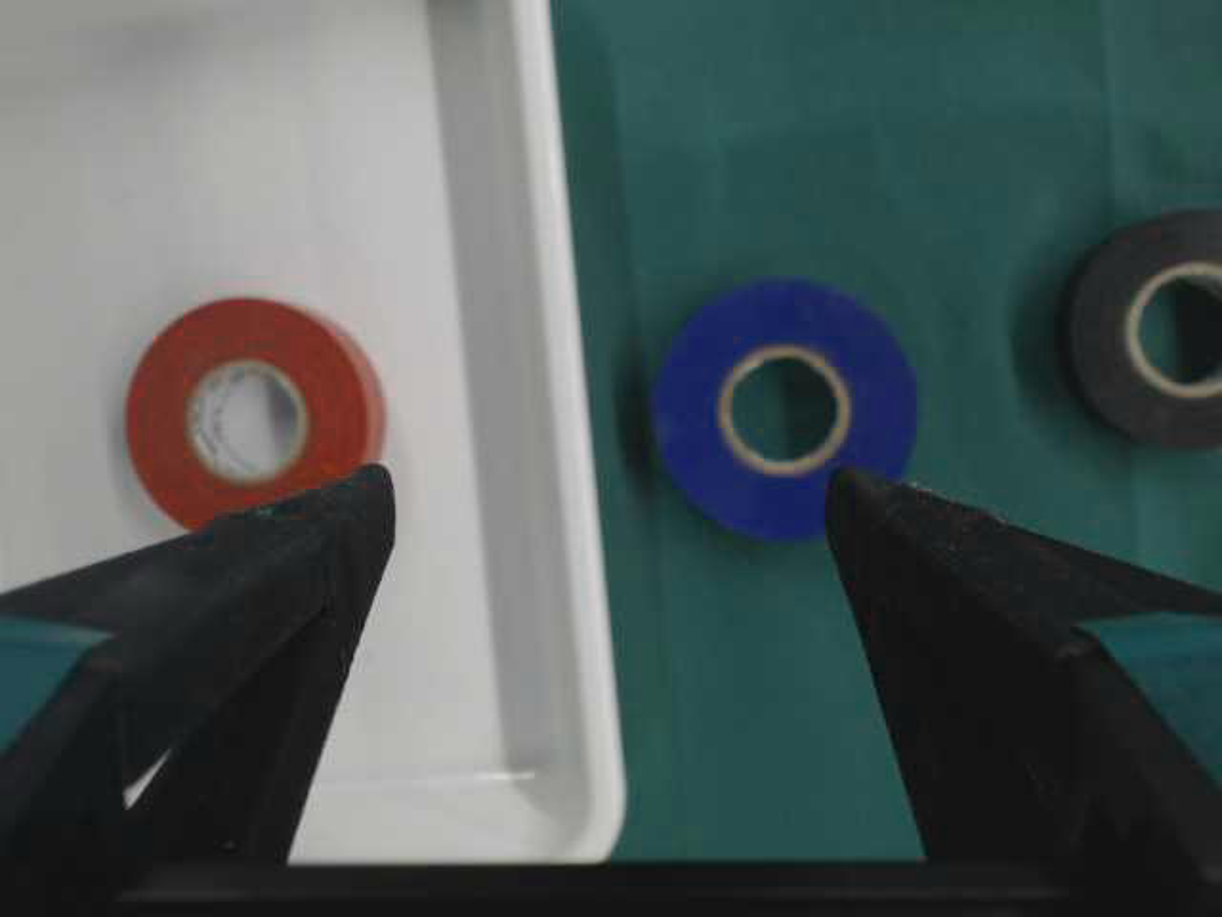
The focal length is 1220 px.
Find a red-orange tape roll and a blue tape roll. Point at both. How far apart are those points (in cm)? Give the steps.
Red-orange tape roll: at (231, 339), depth ≈ 36.0 cm
Blue tape roll: at (770, 319), depth ≈ 34.9 cm
Difference in the image plane ≈ 15.8 cm
Depth difference = 36.0 − 34.9 = 1.1 cm
Total distance = √(difference in the image plane² + depth difference²) = √(15.8² + 1.1²) = 15.8 cm
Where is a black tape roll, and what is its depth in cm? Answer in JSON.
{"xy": [1177, 247], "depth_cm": 33.6}
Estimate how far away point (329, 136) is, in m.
0.379
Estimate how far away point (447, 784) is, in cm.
38.1
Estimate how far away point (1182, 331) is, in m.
0.352
